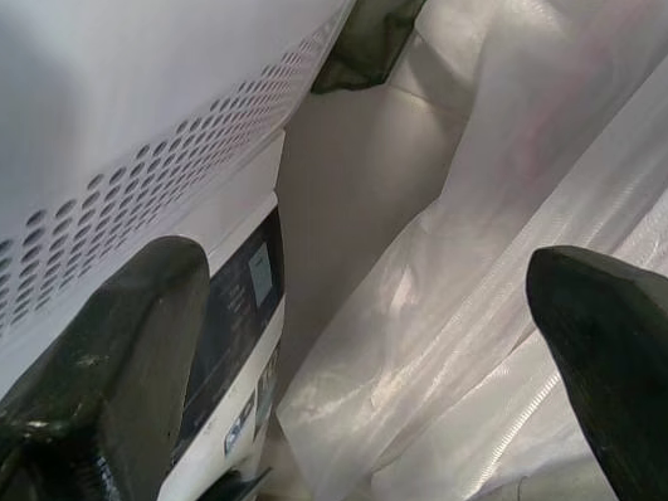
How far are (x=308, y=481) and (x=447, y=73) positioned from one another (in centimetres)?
42.4

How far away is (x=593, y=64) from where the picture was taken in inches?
10.62

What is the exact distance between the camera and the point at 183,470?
31.2 centimetres

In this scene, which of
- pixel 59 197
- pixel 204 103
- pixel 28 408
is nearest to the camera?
pixel 28 408

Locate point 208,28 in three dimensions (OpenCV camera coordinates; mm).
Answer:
(-33, -58, 131)

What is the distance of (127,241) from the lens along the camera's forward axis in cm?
17.5

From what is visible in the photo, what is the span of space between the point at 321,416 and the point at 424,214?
9.97 inches

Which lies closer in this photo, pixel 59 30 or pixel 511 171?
pixel 59 30

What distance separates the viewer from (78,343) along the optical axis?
0.063 meters

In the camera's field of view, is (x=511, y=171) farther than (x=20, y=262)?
Yes

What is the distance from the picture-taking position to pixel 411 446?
0.430 metres

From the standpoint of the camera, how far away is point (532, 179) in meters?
0.310

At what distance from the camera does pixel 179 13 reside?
0.116 meters

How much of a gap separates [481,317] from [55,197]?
28.7 cm

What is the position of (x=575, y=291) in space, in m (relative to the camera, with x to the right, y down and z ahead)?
(0.040, 0.007, 0.085)

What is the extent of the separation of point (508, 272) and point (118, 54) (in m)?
0.269

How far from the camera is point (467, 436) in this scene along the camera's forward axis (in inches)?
15.35

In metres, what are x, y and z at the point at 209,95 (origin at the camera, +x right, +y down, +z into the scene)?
(-0.038, -0.047, 0.151)

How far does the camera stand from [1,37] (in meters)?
0.077

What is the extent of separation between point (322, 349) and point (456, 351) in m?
0.165

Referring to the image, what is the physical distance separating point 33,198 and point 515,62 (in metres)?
0.271

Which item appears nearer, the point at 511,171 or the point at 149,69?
the point at 149,69

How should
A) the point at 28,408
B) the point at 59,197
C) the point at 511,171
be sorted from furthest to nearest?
the point at 511,171
the point at 59,197
the point at 28,408
